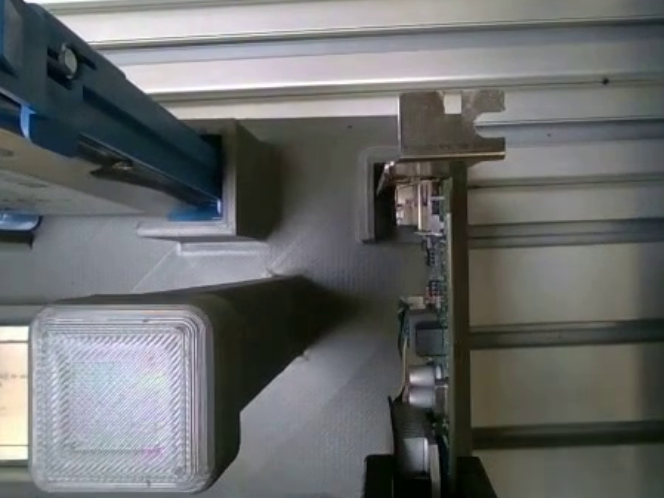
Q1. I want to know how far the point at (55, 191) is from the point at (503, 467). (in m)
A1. 0.185 m

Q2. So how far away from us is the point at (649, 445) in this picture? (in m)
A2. 0.217 m

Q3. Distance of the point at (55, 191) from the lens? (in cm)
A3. 17.1 cm

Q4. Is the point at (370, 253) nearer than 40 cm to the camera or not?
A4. Yes

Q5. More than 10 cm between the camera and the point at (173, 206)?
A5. Yes

